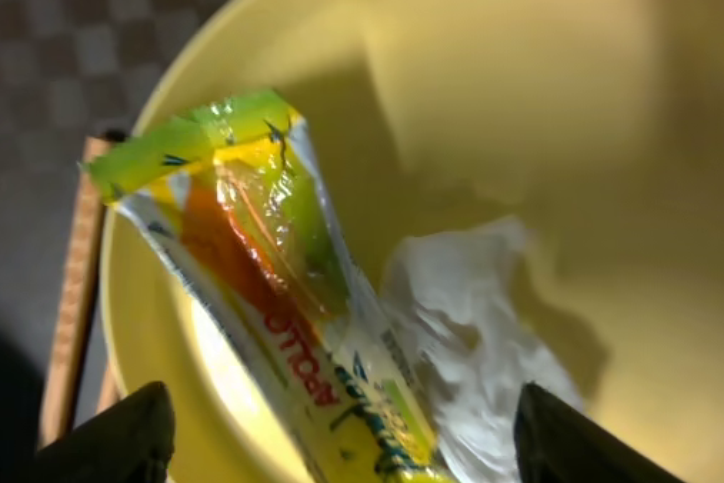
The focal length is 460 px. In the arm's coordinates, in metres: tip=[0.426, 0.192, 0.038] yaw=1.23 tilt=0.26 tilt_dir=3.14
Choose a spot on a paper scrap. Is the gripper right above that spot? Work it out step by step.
Paper scrap: pixel (471, 322)
Where the gripper would land: (346, 376)
Gap right in the picture: about 0.029 m
Gap up in the picture: about 0.016 m
Picture right, in the arm's axes = (cos(yaw), sin(yaw)) = (cos(1.23), sin(1.23)) = (0.334, 0.942)
Picture up, in the arm's axes = (-sin(yaw), cos(yaw)) = (-0.942, 0.334)
Move = gap right * picture right + gap up * picture up = 0.029 * (0.334, 0.942) + 0.016 * (-0.942, 0.334) = (-0.005, 0.033) m
New position = tip + move = (0.426, 0.192) + (-0.005, 0.033) = (0.421, 0.225) m
Distance to move = sqrt((-0.005)^2 + 0.033^2) = 0.033 m
Lined up (within 0.02 m)? 0.033 >= 0.02, so no
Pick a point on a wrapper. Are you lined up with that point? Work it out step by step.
Wrapper: pixel (264, 272)
Where the gripper would land: (346, 376)
Gap right in the picture: about -0.020 m
Gap up in the picture: about 0.027 m
Picture right, in the arm's axes = (cos(yaw), sin(yaw)) = (cos(1.23), sin(1.23)) = (0.334, 0.942)
Picture up, in the arm's axes = (-sin(yaw), cos(yaw)) = (-0.942, 0.334)
Move = gap right * picture right + gap up * picture up = -0.020 * (0.334, 0.942) + 0.027 * (-0.942, 0.334) = (-0.032, -0.010) m
New position = tip + move = (0.426, 0.192) + (-0.032, -0.010) = (0.394, 0.182) m
Distance to move = sqrt((-0.032)^2 + (-0.010)^2) = 0.034 m
Lined up (within 0.02 m)? 0.034 >= 0.02, so no
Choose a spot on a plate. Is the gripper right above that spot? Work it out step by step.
Plate: pixel (529, 115)
Where the gripper would land: (346, 376)
Gap right in the picture: about 0.044 m
Gap up in the picture: about 0.065 m
Picture right, in the arm's axes = (cos(yaw), sin(yaw)) = (cos(1.23), sin(1.23)) = (0.334, 0.942)
Picture up, in the arm's axes = (-sin(yaw), cos(yaw)) = (-0.942, 0.334)
Move = gap right * picture right + gap up * picture up = 0.044 * (0.334, 0.942) + 0.065 * (-0.942, 0.334) = (-0.047, 0.063) m
New position = tip + move = (0.426, 0.192) + (-0.047, 0.063) = (0.379, 0.255) m
Distance to move = sqrt((-0.047)^2 + 0.063^2) = 0.079 m
Lined up (within 0.02 m)? 0.079 >= 0.02, so no
